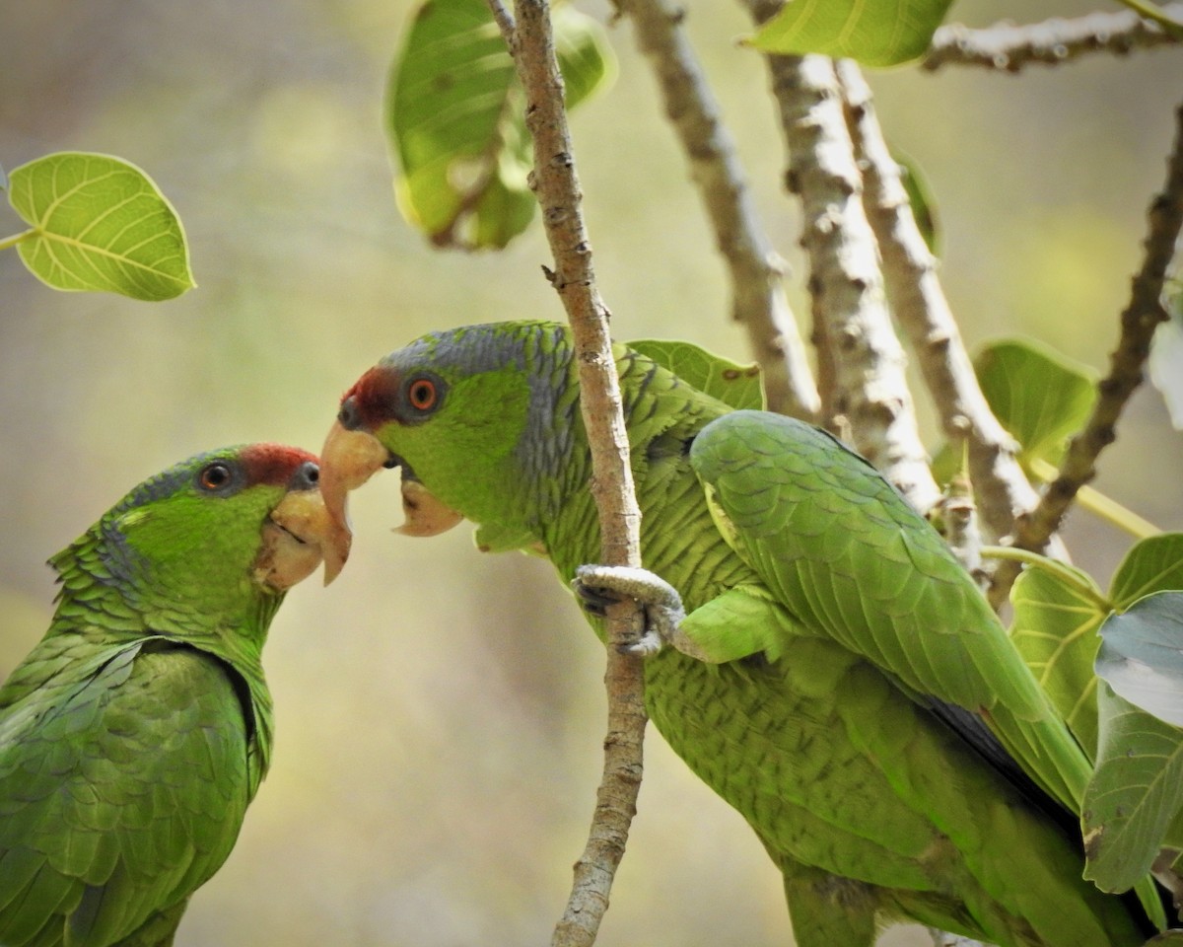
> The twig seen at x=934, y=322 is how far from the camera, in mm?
406 mm
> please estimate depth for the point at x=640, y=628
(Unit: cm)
31.5 cm
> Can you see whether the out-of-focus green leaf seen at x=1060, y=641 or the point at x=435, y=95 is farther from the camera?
The point at x=435, y=95
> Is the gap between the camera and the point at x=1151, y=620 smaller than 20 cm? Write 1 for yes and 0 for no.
0
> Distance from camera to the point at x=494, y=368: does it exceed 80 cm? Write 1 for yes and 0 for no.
0
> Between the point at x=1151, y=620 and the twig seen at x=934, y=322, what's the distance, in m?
0.134 m
